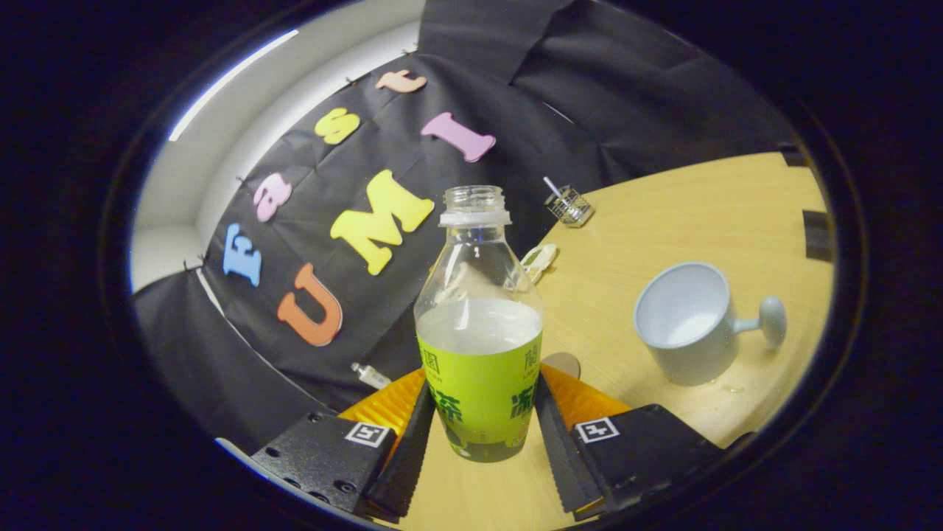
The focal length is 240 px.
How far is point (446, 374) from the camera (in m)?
0.10
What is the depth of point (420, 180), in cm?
76.7
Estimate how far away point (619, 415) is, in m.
0.06
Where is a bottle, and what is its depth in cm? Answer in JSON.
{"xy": [476, 308], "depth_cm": 9.7}
